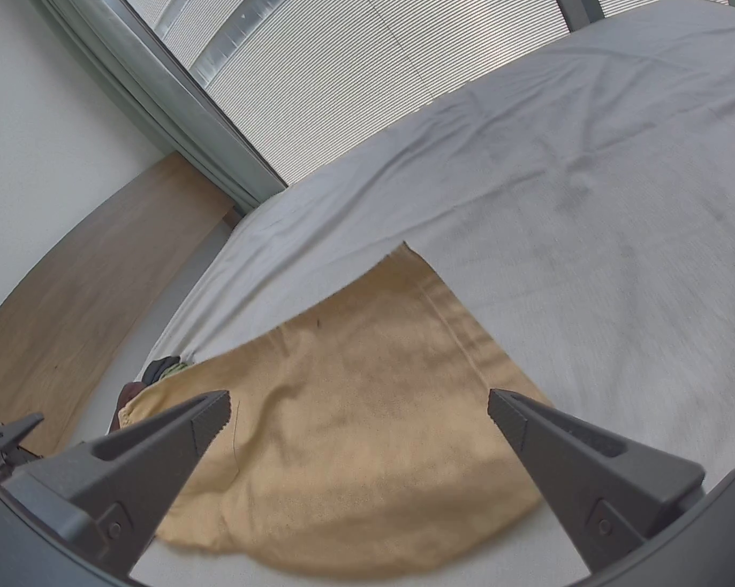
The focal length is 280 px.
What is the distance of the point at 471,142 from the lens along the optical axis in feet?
1.313

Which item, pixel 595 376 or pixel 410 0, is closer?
pixel 595 376

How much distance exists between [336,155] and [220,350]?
89.3cm

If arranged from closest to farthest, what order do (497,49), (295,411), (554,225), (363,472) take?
(363,472) < (554,225) < (295,411) < (497,49)

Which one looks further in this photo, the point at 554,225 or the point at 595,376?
the point at 554,225

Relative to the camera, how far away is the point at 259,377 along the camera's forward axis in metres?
0.306

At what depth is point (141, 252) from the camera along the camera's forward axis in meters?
0.828

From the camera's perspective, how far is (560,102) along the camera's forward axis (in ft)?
1.027

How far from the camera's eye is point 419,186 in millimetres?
406

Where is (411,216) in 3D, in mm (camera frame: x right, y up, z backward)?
(60, 103, -365)

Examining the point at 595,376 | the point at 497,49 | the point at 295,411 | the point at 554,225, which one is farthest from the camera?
the point at 497,49

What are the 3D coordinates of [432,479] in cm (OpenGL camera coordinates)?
(3.7, -10.6, -14.2)

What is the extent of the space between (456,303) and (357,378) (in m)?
0.108

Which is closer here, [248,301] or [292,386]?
[292,386]

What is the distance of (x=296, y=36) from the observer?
0.710 m

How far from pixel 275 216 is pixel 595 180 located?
0.836 metres

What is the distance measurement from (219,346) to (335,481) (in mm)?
396

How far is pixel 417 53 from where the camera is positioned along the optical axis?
71.6 centimetres

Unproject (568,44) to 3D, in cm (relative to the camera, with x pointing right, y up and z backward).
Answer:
(52.4, 60.2, -43.2)

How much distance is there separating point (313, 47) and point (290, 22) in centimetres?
13.1

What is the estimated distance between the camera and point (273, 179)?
3.627 feet

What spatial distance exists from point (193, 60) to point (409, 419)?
1.446 meters

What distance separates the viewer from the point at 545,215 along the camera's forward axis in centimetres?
22.8
